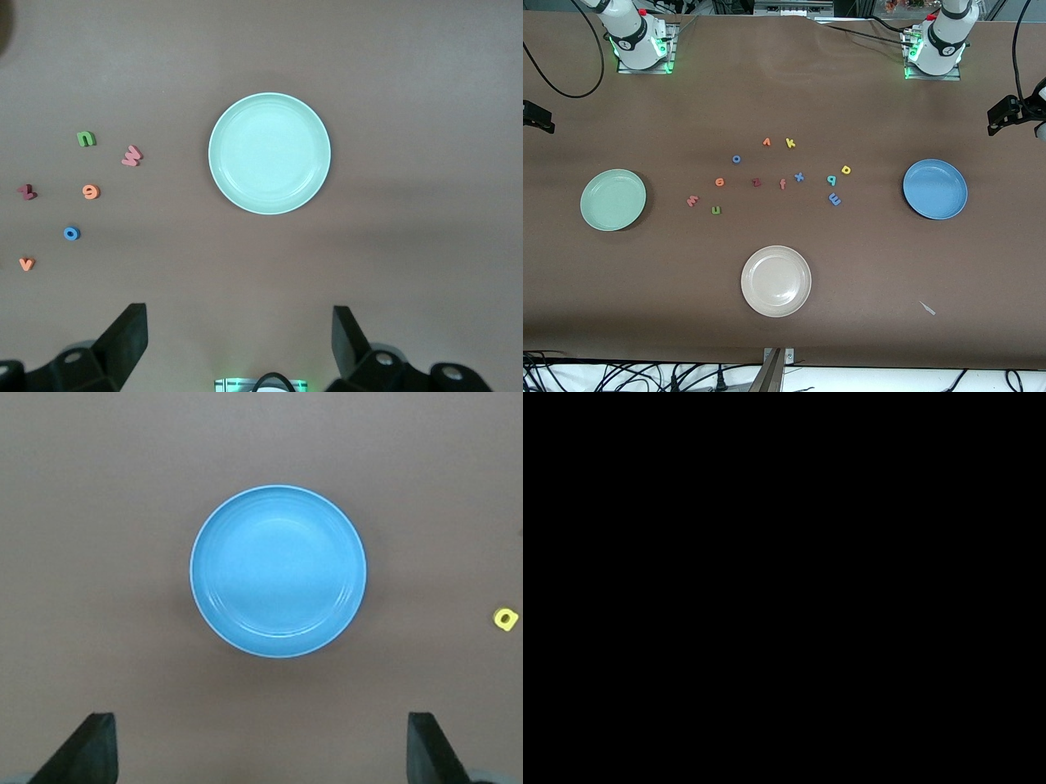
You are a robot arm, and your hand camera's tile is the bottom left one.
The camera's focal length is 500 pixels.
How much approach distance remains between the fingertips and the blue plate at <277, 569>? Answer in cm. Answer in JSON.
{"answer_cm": 41.1}
